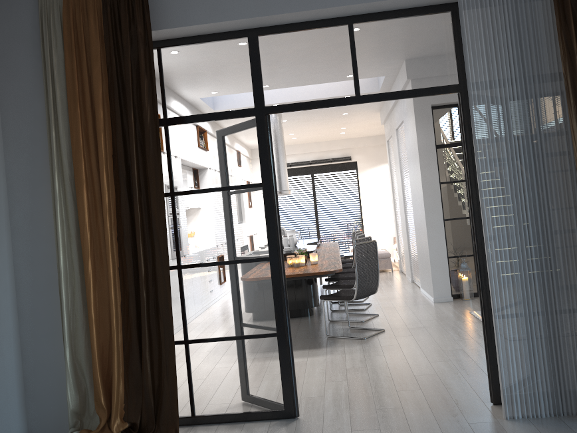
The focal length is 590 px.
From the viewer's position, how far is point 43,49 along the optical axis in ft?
12.9

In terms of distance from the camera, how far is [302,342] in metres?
6.41

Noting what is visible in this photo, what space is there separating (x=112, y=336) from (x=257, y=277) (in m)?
1.03

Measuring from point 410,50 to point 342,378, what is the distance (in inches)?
105

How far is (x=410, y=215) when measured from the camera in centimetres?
983

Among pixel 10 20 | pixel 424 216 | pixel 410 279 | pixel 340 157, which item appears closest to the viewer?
pixel 10 20

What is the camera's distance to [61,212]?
12.7ft

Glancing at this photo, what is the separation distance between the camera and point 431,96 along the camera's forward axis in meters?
8.09

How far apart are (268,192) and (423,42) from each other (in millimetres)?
1462

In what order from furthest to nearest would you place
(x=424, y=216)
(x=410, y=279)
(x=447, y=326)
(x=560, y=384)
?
(x=410, y=279)
(x=424, y=216)
(x=447, y=326)
(x=560, y=384)

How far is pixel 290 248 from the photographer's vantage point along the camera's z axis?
8082 millimetres

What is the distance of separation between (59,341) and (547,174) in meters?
3.34

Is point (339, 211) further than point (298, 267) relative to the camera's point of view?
Yes

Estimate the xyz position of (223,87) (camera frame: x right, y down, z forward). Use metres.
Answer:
(-0.46, -0.90, 4.09)

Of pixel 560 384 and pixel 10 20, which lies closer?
pixel 560 384

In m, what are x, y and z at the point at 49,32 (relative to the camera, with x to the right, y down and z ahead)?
(-1.62, -1.25, 3.93)

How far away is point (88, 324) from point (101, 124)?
1323mm

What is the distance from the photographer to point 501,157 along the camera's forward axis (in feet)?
12.1

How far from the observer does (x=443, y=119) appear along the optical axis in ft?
27.1

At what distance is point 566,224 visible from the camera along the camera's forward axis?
3.66 metres

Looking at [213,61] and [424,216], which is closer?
[213,61]

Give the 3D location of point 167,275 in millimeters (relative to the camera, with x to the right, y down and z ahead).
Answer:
(-760, 372, 3708)

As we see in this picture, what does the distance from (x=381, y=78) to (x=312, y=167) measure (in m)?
12.7
